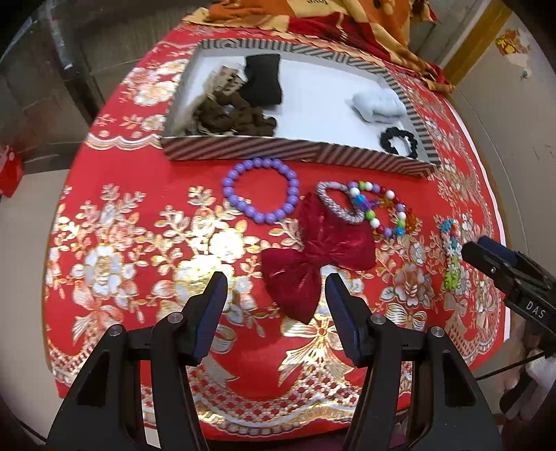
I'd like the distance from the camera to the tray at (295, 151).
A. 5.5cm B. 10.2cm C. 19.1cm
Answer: C
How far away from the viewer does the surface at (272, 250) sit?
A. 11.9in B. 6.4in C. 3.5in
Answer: B
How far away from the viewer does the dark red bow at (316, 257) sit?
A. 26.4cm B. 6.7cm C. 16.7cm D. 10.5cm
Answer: C
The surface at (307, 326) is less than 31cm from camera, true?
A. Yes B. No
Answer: A
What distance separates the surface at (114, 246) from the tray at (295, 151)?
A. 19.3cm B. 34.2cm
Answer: A
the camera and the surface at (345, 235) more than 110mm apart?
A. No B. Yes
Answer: B
